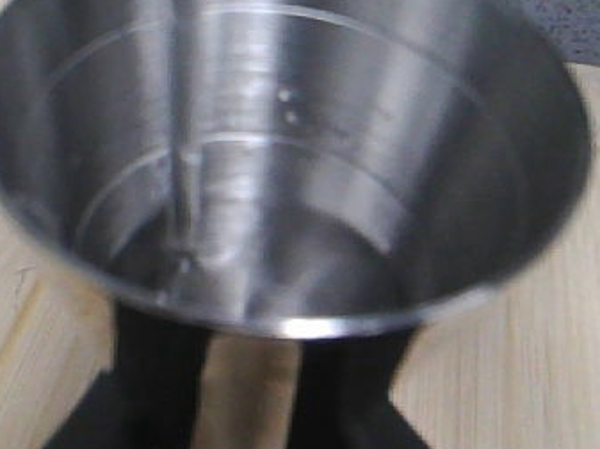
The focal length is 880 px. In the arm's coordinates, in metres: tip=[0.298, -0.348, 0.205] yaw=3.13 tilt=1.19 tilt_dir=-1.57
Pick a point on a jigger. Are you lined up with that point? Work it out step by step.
Jigger: pixel (280, 125)
Spot straight below the gripper: (233, 400)
Gap right in the image ≈ 0.005 m
Gap up in the image ≈ 0.007 m
Image right, in the arm's axes = (cos(yaw), sin(yaw)) = (cos(3.13), sin(3.13)) = (-1.000, 0.012)
Image up, in the arm's axes = (-sin(yaw), cos(yaw)) = (-0.012, -1.000)
Move = gap right × image right + gap up × image up = 0.005 × (-1.000, 0.012) + 0.007 × (-0.012, -1.000) = (-0.005, -0.007) m
New position = tip + move = (0.298, -0.348) + (-0.005, -0.007) = (0.293, -0.355) m
Length of the move = √((-0.005)² + (-0.007)²) = 0.009 m
Lined up (within 0.02 m)? 0.009 < 0.02, so yes
